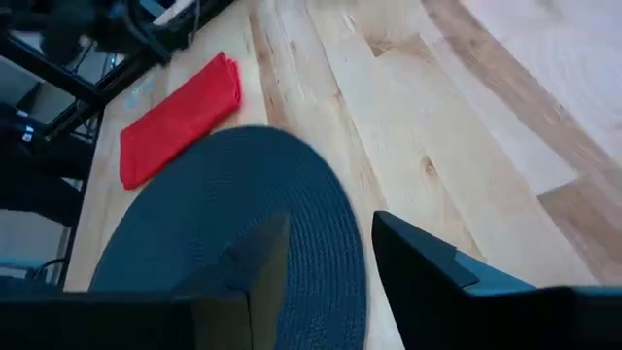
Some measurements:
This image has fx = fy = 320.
how far in front of the tool tip is the red napkin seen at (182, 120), along the approach
(in metres) Number only. 0.36
What lateral correction lines the TCP up with the red napkin, in metres? Number only. Count right as positive. -0.19
